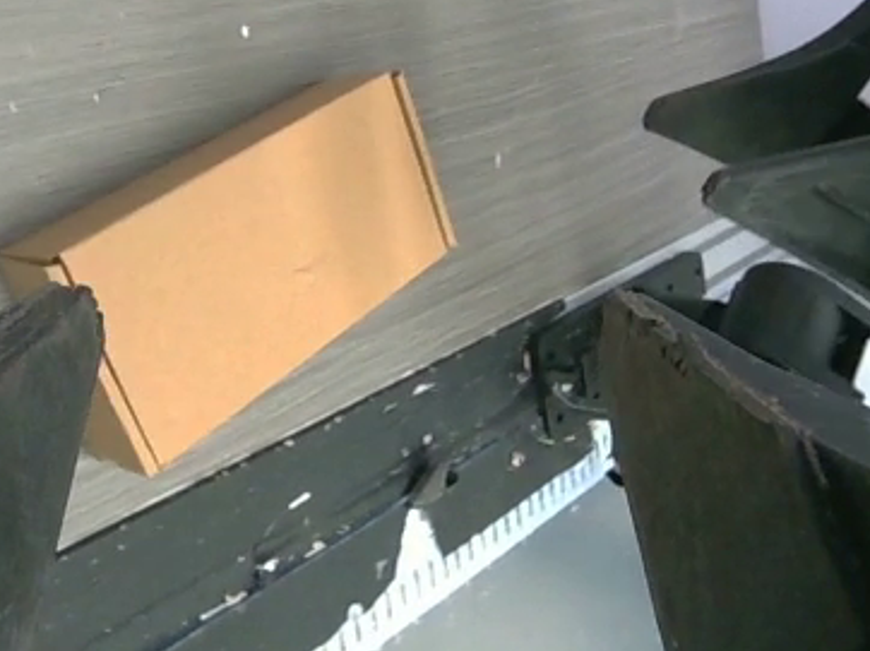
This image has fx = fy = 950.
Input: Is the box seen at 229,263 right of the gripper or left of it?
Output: left
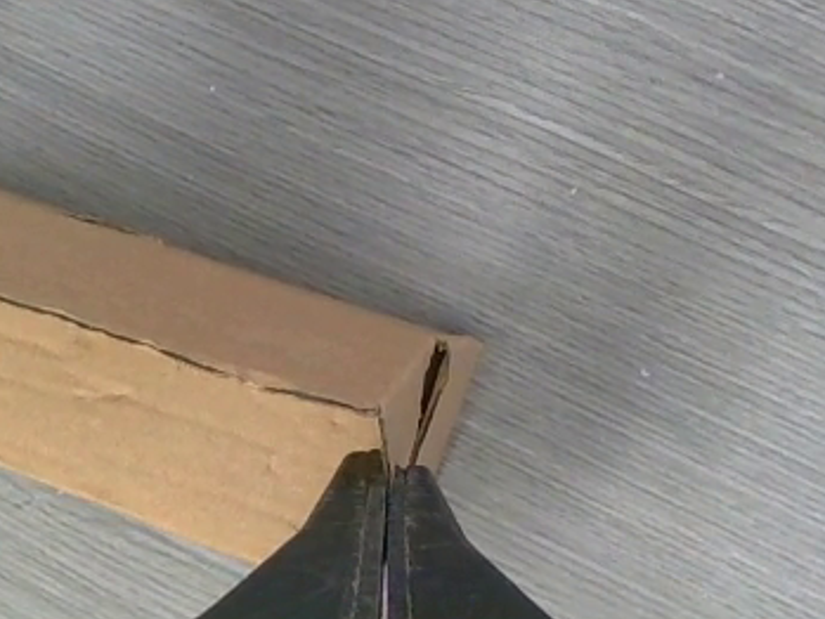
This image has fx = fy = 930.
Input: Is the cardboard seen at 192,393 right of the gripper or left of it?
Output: left
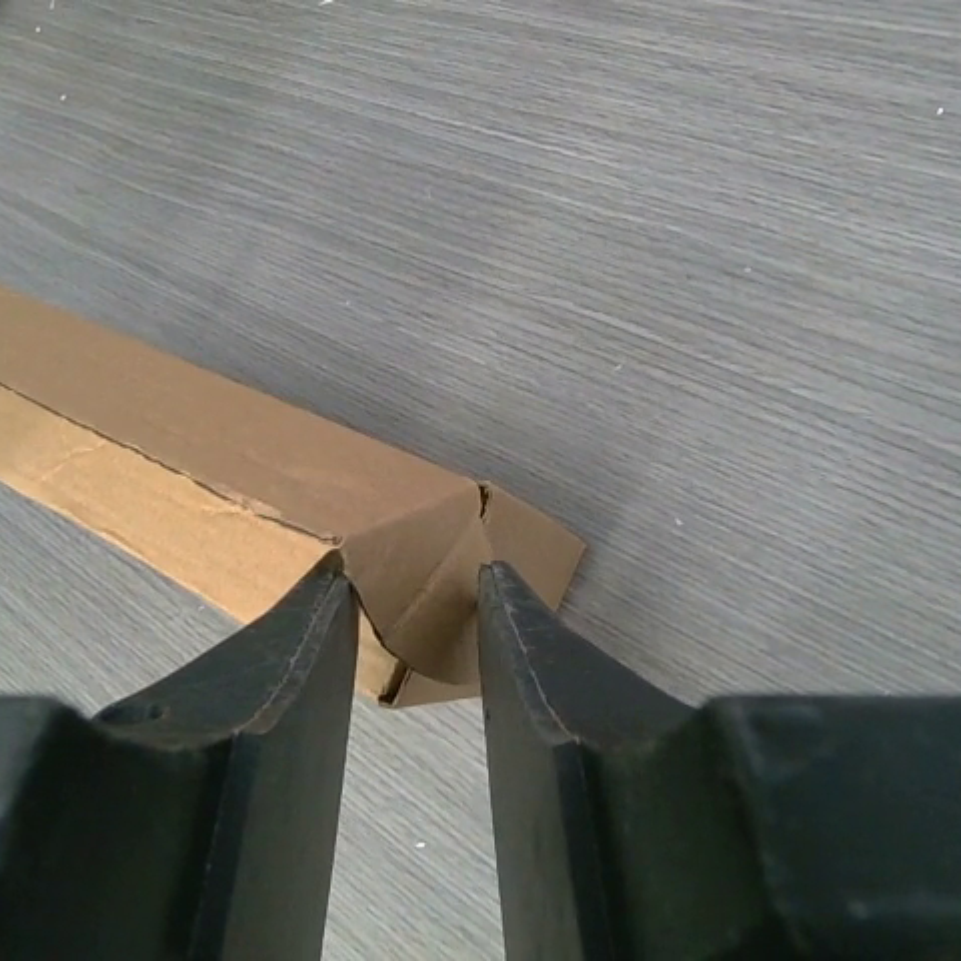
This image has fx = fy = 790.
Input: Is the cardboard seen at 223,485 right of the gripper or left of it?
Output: left
